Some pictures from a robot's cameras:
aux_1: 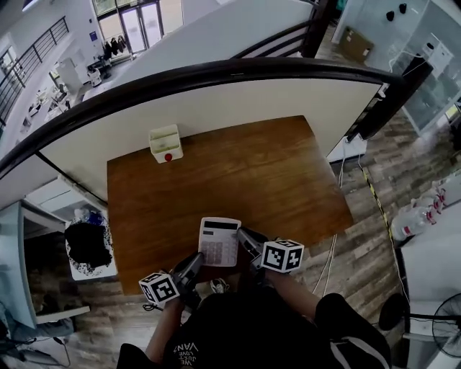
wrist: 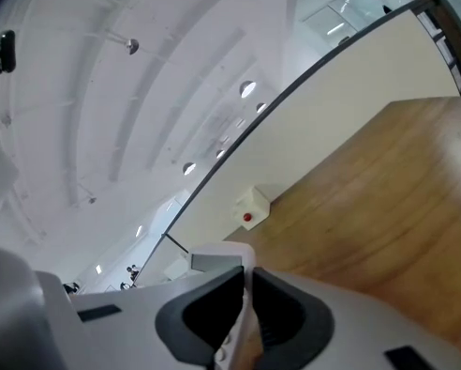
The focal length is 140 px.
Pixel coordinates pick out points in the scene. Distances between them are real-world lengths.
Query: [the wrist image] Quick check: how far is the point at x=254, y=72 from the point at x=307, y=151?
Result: Approximately 15.2 feet.
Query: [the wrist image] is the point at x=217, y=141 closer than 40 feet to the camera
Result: Yes.
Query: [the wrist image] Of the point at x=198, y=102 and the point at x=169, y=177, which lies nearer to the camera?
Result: The point at x=198, y=102.
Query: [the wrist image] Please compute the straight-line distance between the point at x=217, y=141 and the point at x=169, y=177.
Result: Approximately 7.1 feet.
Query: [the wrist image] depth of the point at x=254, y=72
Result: Approximately 12.1 feet.
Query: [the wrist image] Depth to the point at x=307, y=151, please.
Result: Approximately 1.5 feet.
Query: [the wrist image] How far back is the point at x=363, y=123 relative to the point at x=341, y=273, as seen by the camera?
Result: Approximately 0.7 feet.
